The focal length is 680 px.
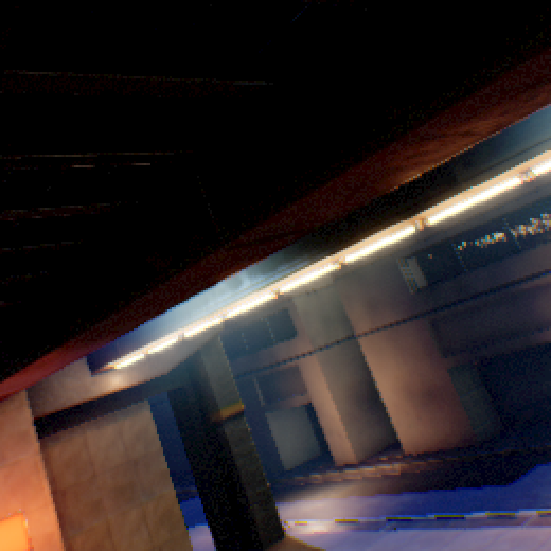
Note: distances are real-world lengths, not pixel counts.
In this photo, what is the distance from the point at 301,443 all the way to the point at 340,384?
713cm

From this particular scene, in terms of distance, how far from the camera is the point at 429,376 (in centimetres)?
3455

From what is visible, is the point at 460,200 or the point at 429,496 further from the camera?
the point at 429,496

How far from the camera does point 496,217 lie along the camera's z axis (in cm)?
3012

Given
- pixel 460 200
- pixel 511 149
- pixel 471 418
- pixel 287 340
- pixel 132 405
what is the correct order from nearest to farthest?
pixel 511 149, pixel 460 200, pixel 132 405, pixel 471 418, pixel 287 340

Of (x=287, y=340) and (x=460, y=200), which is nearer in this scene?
(x=460, y=200)

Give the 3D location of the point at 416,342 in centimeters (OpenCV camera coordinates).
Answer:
(630, 266, 3458)

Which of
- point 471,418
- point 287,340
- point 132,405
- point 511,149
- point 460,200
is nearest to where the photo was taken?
point 511,149

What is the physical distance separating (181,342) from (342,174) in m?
20.9

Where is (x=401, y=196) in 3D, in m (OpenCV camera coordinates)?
(2.30, -1.62, 13.26)

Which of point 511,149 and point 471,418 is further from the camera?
point 471,418

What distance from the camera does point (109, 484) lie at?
26689 mm

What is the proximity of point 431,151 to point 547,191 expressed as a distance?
73.2ft

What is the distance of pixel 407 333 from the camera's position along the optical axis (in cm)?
3482

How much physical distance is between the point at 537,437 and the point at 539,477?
491 cm

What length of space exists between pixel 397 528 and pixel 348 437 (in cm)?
1451

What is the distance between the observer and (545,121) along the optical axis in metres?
11.0

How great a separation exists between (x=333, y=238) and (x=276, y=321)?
90.3ft

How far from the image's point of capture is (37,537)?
21.8 metres

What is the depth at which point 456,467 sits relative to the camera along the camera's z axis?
31.5 m

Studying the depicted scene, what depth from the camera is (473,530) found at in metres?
22.0

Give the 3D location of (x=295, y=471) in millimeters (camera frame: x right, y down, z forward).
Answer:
(710, 10428, 42188)

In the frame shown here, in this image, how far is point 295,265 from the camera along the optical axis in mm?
15797
